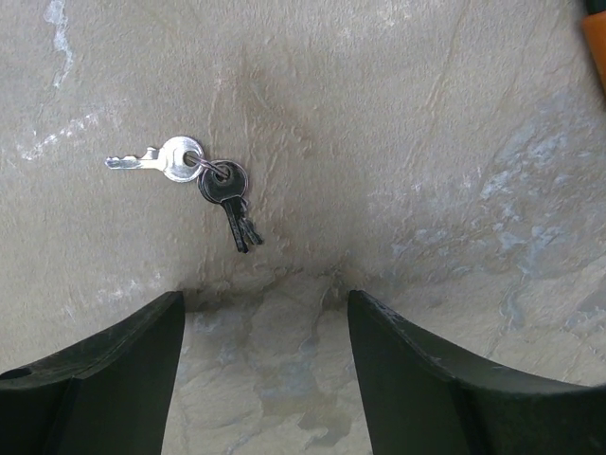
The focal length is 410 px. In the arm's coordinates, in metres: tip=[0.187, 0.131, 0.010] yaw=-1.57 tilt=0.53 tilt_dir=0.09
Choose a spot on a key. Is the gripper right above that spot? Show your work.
Key: pixel (164, 160)
Where the gripper would land: (266, 301)
Offset right in the image: about -0.033 m
Offset up in the image: about 0.051 m
Image right, in the arm's axes = (cos(yaw), sin(yaw)) = (cos(-1.57), sin(-1.57)) = (0.001, -1.000)
Image up, in the arm's axes = (-sin(yaw), cos(yaw)) = (1.000, 0.001)
Move = offset right * image right + offset up * image up = -0.033 * (0.001, -1.000) + 0.051 * (1.000, 0.001) = (0.051, 0.033) m
Goal = tip + move = (0.187, 0.131) + (0.051, 0.033) = (0.238, 0.164) m
Distance to move = sqrt(0.051^2 + 0.033^2) = 0.061 m
Lined up (within 0.02 m)? 0.061 >= 0.02, so no
